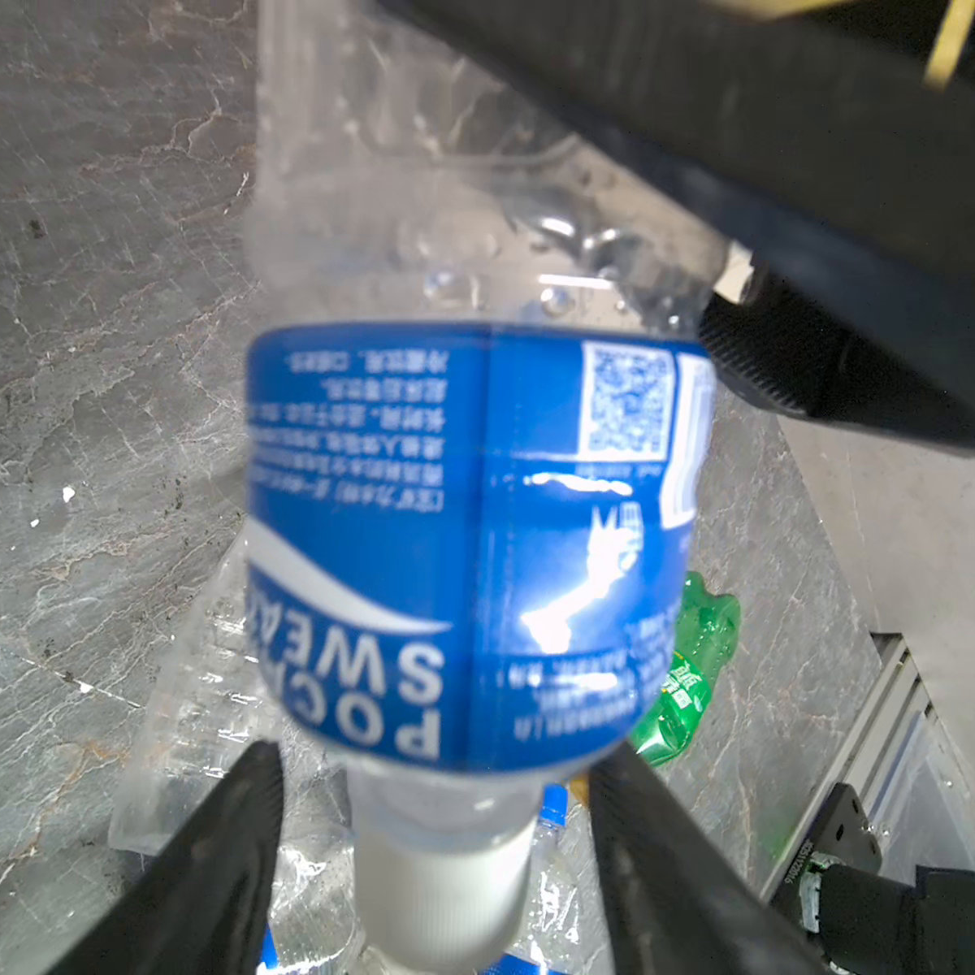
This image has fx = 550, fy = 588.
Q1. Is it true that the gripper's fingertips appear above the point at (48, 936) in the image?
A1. yes

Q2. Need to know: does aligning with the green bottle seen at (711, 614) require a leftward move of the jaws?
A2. no

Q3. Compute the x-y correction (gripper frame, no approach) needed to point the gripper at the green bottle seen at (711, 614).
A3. right by 18.5 cm / down by 15.9 cm

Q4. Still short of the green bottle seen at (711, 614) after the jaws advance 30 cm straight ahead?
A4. no

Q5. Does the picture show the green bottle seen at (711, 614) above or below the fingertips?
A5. above

